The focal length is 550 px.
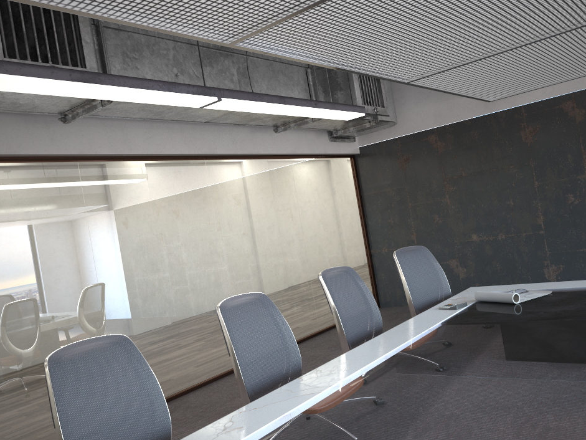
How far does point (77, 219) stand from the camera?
16.2 feet

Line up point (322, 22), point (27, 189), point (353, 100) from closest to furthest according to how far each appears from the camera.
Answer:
1. point (322, 22)
2. point (27, 189)
3. point (353, 100)

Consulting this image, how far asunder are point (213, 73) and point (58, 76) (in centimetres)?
220

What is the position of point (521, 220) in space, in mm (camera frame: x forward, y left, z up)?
(7222, -2999, -12)

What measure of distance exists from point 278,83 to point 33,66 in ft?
10.4

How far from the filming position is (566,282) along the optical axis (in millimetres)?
4078

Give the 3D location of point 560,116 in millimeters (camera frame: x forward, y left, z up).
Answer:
(6814, -3315, 1276)

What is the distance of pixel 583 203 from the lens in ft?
22.2

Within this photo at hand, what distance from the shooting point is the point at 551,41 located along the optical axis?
3.22 metres

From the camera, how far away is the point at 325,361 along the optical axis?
5962mm

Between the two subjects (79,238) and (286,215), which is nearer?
(79,238)

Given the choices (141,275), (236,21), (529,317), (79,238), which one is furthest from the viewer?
(141,275)

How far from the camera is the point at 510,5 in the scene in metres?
2.47

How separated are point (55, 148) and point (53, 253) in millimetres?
900

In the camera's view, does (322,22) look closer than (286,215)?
Yes

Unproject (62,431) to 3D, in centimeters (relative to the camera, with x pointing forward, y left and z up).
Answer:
(209, 87, -80)

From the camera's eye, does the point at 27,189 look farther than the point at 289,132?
No

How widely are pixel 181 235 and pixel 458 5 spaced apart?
13.4ft

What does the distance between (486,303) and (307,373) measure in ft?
5.36

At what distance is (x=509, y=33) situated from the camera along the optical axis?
2.91 m

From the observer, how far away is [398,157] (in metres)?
8.23

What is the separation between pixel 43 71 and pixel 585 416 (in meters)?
2.87

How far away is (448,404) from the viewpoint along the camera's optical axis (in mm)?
2057
